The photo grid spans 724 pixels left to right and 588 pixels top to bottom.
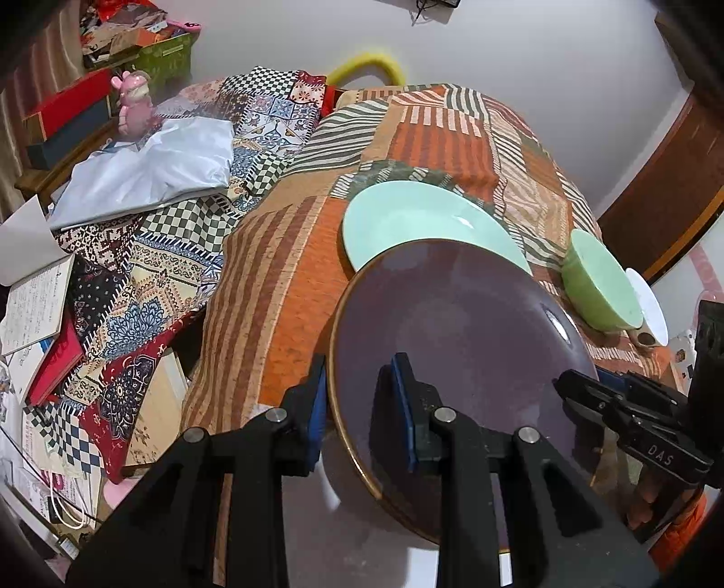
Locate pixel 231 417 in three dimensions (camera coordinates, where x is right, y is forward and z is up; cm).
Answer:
(-7.7, 13.8, -7.3)

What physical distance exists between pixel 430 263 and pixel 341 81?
4.765 feet

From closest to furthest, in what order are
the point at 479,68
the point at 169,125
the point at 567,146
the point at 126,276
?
the point at 126,276
the point at 169,125
the point at 479,68
the point at 567,146

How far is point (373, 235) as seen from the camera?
21.3cm

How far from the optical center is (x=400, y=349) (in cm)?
13.7

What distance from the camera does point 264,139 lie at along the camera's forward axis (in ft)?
2.101

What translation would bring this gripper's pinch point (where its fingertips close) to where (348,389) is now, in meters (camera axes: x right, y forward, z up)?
(-0.006, -0.020, -0.006)

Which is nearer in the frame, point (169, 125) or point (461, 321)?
point (461, 321)

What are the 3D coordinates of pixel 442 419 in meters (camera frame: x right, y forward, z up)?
(0.024, 0.074, -0.037)

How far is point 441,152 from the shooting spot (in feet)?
1.159

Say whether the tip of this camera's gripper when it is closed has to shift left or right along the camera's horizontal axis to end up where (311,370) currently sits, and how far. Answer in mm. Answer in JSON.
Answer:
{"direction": "left", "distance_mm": 20}

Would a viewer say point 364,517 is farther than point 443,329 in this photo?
No

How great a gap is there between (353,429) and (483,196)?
1.151 feet

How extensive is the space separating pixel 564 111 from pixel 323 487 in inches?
80.26

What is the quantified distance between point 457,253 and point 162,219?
0.429 m

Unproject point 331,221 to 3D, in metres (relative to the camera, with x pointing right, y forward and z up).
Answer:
(-0.025, 0.221, 0.058)

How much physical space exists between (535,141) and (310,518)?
858 millimetres

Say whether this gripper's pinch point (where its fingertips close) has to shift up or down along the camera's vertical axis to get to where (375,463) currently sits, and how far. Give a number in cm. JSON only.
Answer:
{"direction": "down", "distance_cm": 3.0}

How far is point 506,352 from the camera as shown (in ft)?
0.522

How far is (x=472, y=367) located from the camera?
146 mm

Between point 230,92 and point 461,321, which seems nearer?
point 461,321

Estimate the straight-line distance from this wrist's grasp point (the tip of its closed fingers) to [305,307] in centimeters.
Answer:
5.6

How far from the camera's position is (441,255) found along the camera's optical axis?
17.4 cm

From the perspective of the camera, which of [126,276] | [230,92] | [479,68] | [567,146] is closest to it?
[126,276]

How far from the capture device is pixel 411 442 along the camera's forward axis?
0.070 m

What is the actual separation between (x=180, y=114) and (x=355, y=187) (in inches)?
26.69

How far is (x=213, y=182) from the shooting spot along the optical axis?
367mm
